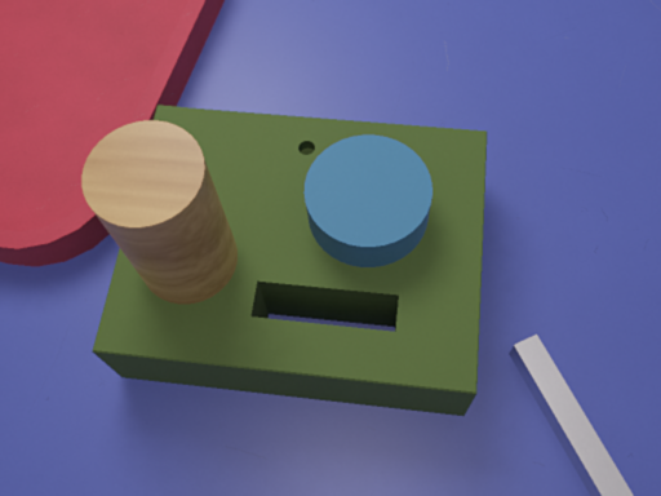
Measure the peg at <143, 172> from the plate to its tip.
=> 0.059 metres
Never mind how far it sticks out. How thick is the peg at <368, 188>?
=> 0.043 metres
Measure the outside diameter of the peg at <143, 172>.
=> 0.035 metres
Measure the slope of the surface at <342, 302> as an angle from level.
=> 90 degrees
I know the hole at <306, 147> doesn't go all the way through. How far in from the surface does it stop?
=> 0.005 metres
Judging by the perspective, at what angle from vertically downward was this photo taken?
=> 25 degrees
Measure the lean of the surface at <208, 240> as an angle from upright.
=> 0 degrees
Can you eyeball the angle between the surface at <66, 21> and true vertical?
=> 90 degrees
